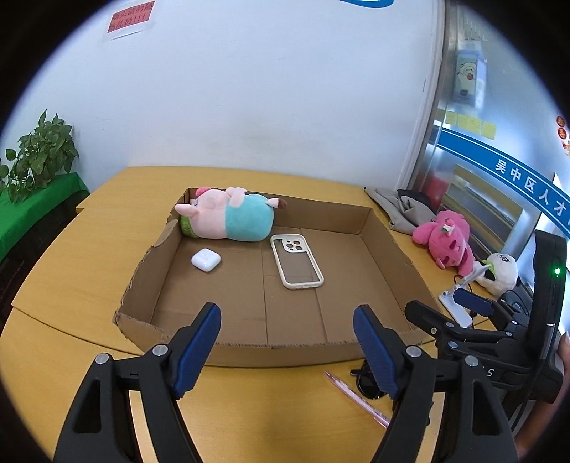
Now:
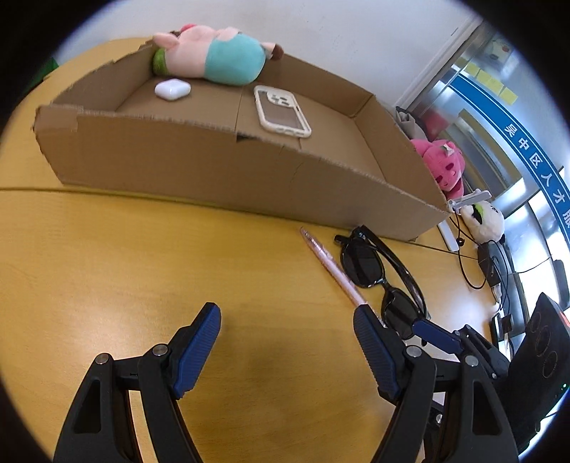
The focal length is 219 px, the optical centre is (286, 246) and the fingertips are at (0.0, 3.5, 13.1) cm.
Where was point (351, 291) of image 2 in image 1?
[368, 409]
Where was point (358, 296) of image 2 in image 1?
[375, 410]
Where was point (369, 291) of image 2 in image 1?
[383, 401]
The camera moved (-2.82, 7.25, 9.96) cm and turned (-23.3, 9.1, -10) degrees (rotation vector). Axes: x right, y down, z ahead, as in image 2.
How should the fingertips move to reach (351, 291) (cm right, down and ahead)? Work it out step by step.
In image 1: (368, 409)
Lens distortion: too large to triangulate
Depth by eye ≈ 19.1 cm
Right of the camera ≈ 5.9 cm
Down from the camera ≈ 4.1 cm
From the fingertips = (right, down, depth) - fingertips = (5.9, 4.1, 19.1) - (0.0, 3.5, 13.1) = (5.9, 0.6, 6.0) cm
If I closed now, would that point be between the fingertips? no
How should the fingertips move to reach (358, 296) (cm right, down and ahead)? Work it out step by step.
In image 1: (375, 410)
Lens distortion: too large to triangulate
Depth by eye ≈ 19.0 cm
Right of the camera ≈ 6.6 cm
Down from the camera ≈ 4.5 cm
From the fingertips = (right, down, depth) - fingertips = (6.6, 4.5, 19.0) - (0.0, 3.5, 13.1) = (6.6, 1.0, 5.9) cm
If I closed now, would that point be between the fingertips? no
